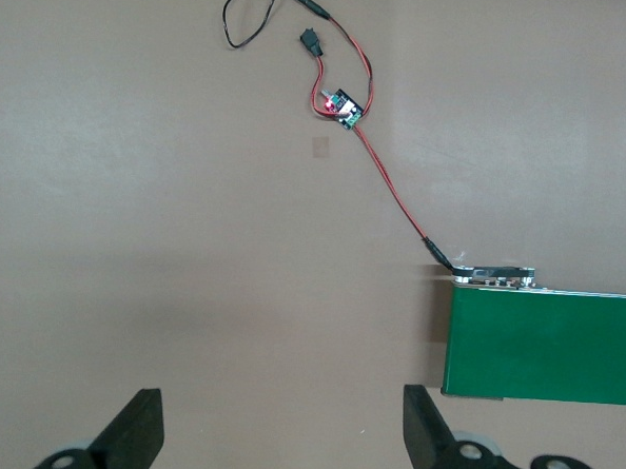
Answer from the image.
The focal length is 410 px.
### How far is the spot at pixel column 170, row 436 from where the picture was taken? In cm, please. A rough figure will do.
63 cm

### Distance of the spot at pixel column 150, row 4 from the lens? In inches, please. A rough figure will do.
23 in

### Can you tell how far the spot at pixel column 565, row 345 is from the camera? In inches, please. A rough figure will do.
21 in

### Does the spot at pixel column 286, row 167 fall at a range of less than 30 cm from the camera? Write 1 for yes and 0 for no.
0

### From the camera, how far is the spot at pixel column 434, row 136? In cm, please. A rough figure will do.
59 cm

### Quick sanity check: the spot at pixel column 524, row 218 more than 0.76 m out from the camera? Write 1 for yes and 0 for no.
0

